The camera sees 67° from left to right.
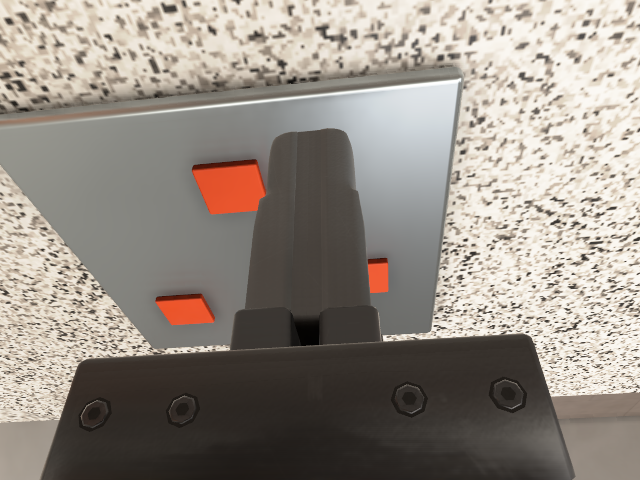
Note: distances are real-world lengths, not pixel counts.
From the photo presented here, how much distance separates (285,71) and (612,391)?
1.250 ft

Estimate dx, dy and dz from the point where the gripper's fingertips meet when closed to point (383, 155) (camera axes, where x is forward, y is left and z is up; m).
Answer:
(0.058, -0.026, 0.010)

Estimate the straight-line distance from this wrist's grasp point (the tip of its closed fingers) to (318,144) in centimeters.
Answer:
1.1

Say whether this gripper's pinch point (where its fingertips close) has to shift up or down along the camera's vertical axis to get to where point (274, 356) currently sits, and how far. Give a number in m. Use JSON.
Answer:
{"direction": "down", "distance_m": 0.040}

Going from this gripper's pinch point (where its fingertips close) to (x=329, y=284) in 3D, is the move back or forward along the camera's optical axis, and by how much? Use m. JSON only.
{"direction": "back", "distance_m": 0.038}

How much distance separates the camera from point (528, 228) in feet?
0.765

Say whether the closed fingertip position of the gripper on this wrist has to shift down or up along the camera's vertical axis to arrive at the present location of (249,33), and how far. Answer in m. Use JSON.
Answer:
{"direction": "up", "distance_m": 0.045}

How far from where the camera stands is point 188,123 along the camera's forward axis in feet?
0.573

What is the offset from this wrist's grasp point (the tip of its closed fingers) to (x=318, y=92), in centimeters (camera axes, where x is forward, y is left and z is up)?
(3.7, -0.1, 2.8)

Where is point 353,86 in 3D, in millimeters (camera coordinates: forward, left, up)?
(165, -11, 52)

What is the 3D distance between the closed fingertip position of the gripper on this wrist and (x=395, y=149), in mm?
65

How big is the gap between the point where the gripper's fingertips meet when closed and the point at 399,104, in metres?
0.056

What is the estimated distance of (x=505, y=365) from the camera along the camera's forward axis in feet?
0.218

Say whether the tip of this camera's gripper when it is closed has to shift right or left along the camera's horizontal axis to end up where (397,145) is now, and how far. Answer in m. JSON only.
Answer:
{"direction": "right", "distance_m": 0.031}

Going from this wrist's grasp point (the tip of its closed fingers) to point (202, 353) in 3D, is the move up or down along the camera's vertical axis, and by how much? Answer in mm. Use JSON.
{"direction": "down", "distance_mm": 40}

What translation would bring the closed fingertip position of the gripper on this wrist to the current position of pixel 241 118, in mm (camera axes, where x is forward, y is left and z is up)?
(45, 26, 21)

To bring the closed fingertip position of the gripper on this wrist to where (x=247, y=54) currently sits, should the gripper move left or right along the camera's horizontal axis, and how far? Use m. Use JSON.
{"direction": "left", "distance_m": 0.023}

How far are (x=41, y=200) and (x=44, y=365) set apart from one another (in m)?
0.196

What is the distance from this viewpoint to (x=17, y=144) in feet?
0.596

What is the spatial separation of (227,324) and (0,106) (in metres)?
0.161
